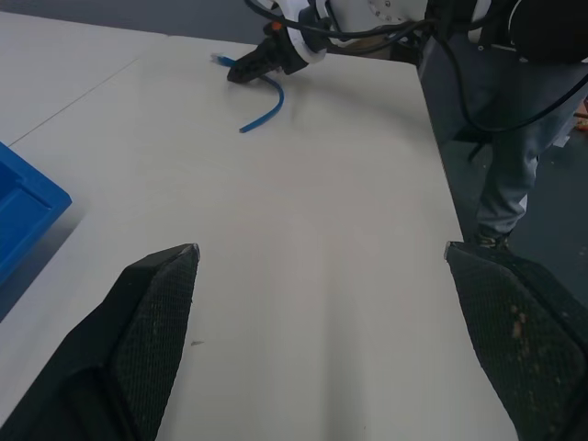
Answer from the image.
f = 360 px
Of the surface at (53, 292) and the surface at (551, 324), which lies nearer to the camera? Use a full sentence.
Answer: Looking at the surface at (53, 292) and the surface at (551, 324), what sits nearer the lens is the surface at (551, 324).
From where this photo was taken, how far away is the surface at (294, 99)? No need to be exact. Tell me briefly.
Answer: The scene depth at the surface at (294, 99) is 16 inches.
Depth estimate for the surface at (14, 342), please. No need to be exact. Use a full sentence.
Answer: The distance between the camera and the surface at (14, 342) comes out to 7 inches.
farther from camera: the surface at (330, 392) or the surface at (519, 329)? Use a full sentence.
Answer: Between the surface at (330, 392) and the surface at (519, 329), the more distant from the lens is the surface at (330, 392).
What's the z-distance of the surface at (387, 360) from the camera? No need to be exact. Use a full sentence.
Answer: Measured from the camera, the surface at (387, 360) is 8 inches away.
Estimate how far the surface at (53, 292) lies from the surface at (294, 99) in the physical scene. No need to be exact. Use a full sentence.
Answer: A string stretched from the surface at (294, 99) to the surface at (53, 292) would measure 12 inches.
